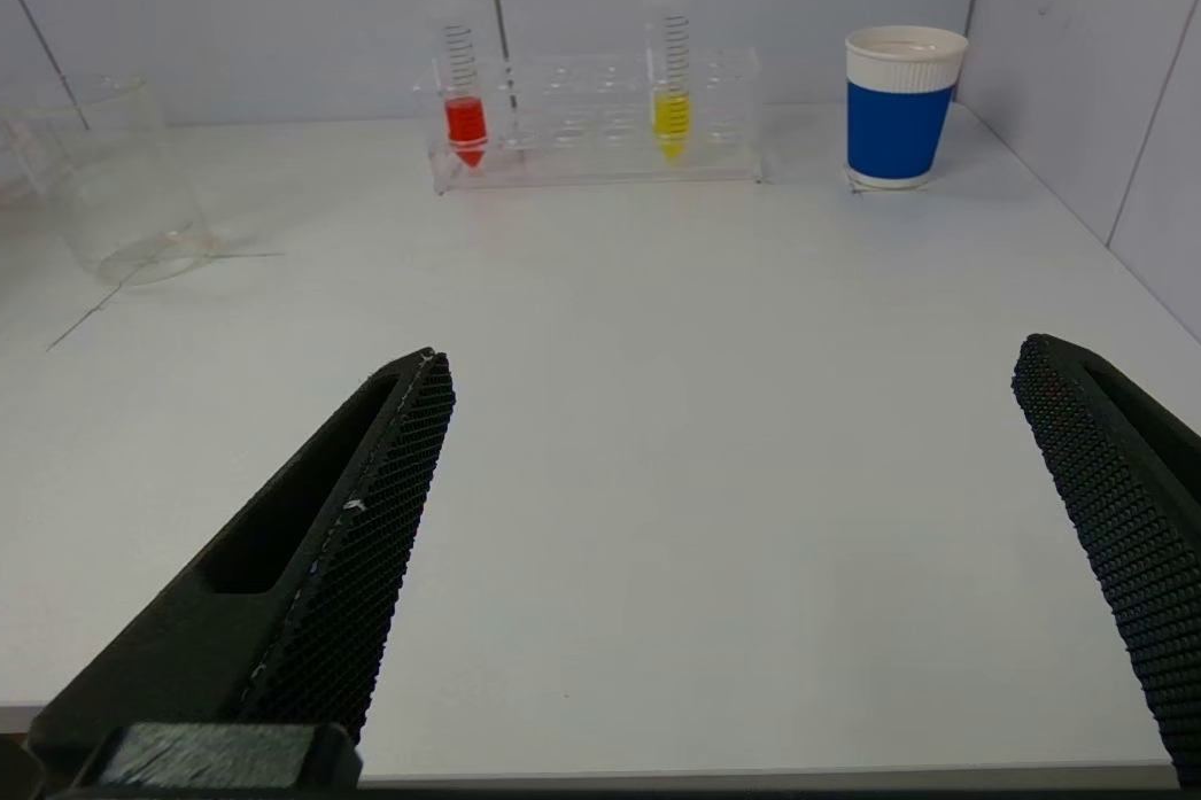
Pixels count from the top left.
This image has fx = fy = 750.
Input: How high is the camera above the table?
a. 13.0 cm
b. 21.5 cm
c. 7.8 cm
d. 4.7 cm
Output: b.
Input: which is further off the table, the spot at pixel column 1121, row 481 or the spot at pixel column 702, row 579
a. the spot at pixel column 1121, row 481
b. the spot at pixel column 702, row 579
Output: a.
